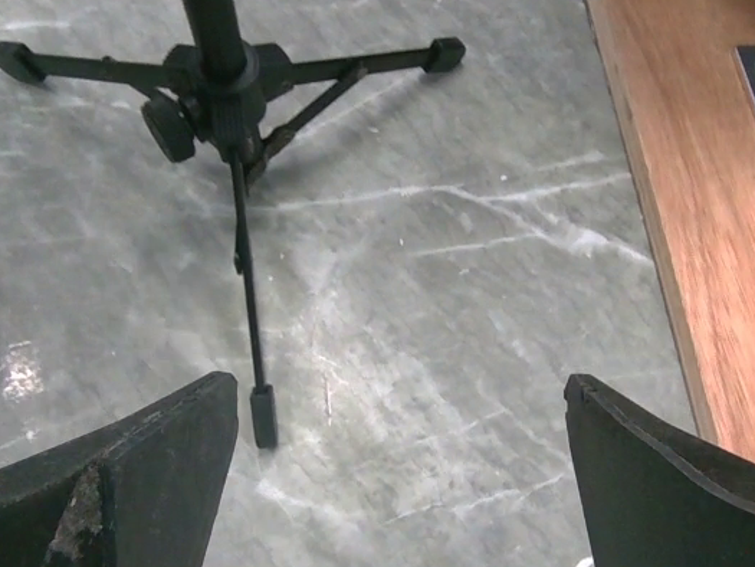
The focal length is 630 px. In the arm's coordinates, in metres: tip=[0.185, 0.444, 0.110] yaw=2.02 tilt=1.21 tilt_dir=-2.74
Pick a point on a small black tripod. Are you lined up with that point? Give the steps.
Small black tripod: at (222, 75)
Going straight down, the gripper lands at: (378, 442)
Gap right in the image ≈ -0.057 m
Gap up in the image ≈ 0.104 m
Image right, in the arm's axes = (cos(yaw), sin(yaw)) = (cos(2.02), sin(2.02)) = (-0.434, 0.901)
Image up, in the arm's axes = (-sin(yaw), cos(yaw)) = (-0.901, -0.434)
Move = gap right × image right + gap up × image up = -0.057 × (-0.434, 0.901) + 0.104 × (-0.901, -0.434) = (-0.069, -0.096) m
Target = tip + move = (0.185, 0.444) + (-0.069, -0.096) = (0.116, 0.348) m
Length of the move = √((-0.069)² + (-0.096)²) = 0.118 m
Lined up (within 0.02 m)? 0.118 ≥ 0.02, so no
